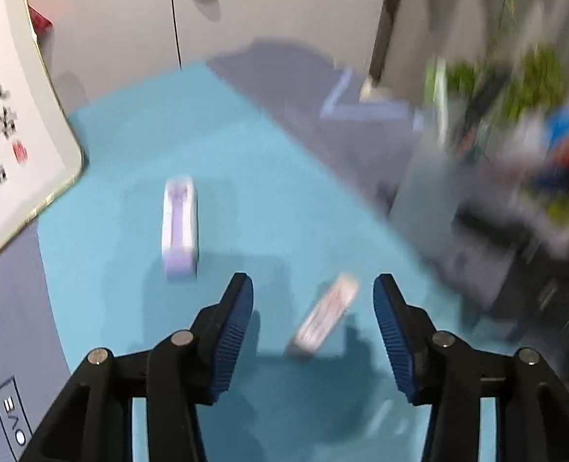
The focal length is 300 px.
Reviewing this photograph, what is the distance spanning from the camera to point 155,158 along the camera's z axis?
250mm

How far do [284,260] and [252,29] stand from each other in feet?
1.787

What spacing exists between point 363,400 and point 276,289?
0.087 metres

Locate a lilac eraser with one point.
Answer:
(180,229)

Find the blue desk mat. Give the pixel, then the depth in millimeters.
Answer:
(228, 141), 263 millimeters

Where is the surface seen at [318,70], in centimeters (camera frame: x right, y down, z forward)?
(4.0, -20.8, 34.8)

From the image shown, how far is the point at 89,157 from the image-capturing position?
253mm

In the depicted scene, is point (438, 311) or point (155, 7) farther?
point (155, 7)

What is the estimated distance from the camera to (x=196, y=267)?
7.48 inches

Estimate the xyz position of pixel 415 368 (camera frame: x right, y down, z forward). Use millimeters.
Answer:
(33, 37, 67)

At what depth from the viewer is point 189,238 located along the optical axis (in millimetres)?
190

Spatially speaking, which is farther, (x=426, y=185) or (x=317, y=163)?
(x=317, y=163)

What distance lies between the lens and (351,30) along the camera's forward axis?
0.626m

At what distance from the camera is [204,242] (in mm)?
205

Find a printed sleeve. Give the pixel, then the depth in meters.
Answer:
(323, 316), 0.166 meters

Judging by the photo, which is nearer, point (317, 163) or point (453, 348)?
point (453, 348)

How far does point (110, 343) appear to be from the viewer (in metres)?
0.160

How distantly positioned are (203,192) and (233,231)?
0.044 metres

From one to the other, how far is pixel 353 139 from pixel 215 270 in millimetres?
174

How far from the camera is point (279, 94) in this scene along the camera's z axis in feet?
1.018
